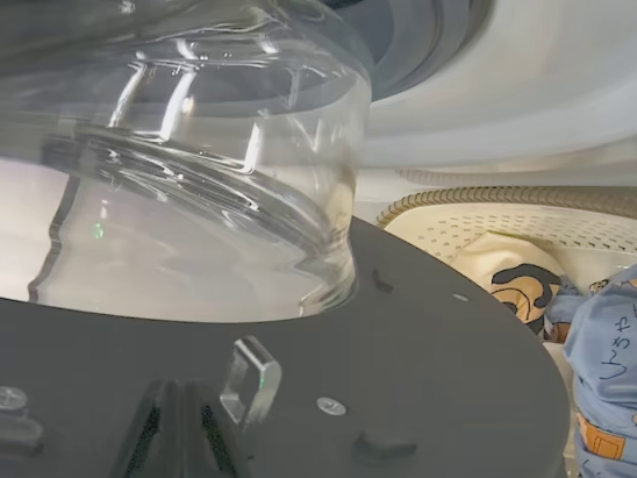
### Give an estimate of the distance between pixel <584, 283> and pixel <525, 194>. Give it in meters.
They're about 0.129 m apart.

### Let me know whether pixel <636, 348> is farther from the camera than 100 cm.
nope

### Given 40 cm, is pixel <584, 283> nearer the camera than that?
nope

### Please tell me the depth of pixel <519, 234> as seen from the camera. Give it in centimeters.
It's roughly 54.3 cm from the lens.

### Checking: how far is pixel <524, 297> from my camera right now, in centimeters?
Estimated at 54.3 cm.

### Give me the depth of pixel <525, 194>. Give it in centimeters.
That's 46.3 cm.

